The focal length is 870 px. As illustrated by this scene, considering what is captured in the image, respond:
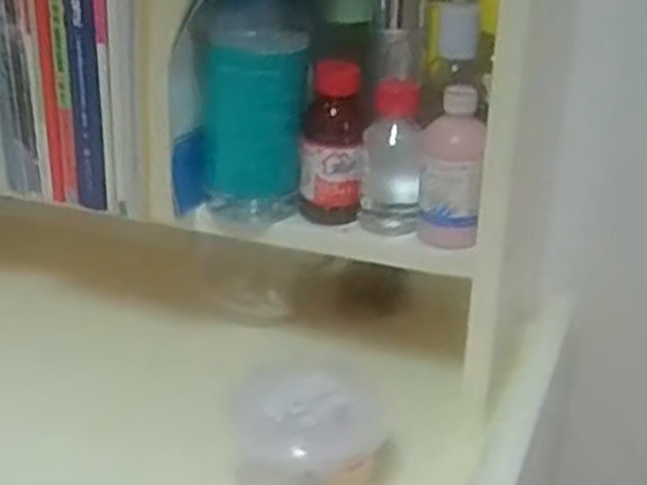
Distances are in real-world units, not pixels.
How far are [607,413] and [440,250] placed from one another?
0.924 ft

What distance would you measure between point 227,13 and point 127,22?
0.213ft

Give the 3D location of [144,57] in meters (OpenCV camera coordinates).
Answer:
(-0.113, -0.117, 0.553)

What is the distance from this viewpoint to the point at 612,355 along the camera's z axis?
0.741 m

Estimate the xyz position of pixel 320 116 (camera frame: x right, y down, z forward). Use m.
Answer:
(-0.002, -0.084, 0.582)

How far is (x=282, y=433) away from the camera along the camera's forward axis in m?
0.511

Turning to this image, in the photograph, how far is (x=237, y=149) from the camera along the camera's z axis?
576 mm

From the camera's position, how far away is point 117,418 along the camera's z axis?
638 mm

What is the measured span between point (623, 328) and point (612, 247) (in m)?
0.070

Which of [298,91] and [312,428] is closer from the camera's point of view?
[312,428]

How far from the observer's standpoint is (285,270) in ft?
2.406

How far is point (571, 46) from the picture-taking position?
2.206ft

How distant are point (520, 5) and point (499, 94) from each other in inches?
2.05

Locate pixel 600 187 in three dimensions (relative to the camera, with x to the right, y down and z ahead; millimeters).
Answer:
(223, -44, 706)

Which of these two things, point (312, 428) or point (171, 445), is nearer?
point (312, 428)

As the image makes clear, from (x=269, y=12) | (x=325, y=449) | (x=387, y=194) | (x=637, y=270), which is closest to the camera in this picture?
(x=325, y=449)

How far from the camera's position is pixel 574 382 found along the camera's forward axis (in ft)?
2.508

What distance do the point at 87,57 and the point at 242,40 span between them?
0.107 meters

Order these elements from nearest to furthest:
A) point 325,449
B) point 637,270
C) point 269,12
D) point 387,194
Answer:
point 325,449 < point 269,12 < point 387,194 < point 637,270

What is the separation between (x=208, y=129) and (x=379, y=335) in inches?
10.69

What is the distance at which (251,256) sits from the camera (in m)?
0.730

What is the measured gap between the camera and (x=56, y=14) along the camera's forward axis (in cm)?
56.8

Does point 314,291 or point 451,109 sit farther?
point 314,291
